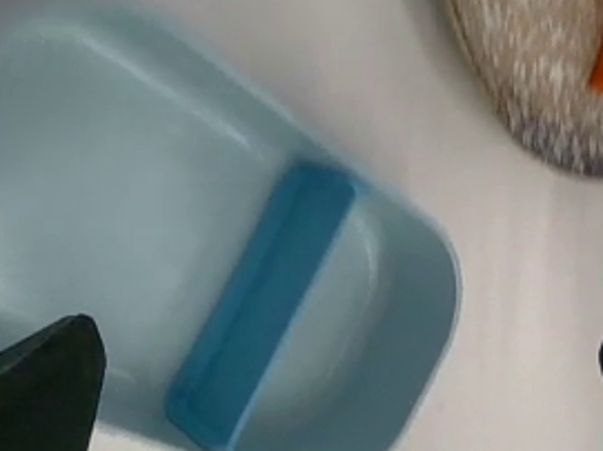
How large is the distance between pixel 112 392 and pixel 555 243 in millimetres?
220

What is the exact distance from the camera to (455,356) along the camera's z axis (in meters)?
0.375

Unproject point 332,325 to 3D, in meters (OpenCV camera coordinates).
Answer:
(0.012, 0.038, 0.327)

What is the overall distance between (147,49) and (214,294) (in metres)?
0.083

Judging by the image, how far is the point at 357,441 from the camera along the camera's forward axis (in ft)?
1.050

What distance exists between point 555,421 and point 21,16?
1.055 ft

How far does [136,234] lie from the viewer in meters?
0.274

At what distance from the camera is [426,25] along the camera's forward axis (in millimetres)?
323

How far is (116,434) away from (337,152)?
0.118m

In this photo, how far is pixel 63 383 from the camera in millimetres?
131

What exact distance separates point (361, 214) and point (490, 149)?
0.237 ft

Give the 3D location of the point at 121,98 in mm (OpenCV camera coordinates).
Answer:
(-53, -37, 261)

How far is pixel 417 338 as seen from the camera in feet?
1.072

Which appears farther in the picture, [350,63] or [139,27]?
[350,63]

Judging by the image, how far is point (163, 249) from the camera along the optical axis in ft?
0.918

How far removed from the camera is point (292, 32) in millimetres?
290

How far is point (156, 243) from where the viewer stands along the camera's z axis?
0.278m

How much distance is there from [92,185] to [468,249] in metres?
0.169

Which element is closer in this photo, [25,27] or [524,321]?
[25,27]

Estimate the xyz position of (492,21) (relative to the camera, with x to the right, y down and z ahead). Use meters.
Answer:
(0.075, -0.079, 0.332)

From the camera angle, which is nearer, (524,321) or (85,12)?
(85,12)

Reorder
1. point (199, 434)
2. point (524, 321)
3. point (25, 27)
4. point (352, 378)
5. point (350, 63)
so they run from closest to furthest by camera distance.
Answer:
1. point (25, 27)
2. point (199, 434)
3. point (350, 63)
4. point (352, 378)
5. point (524, 321)

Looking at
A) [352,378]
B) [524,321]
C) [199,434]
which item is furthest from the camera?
[524,321]
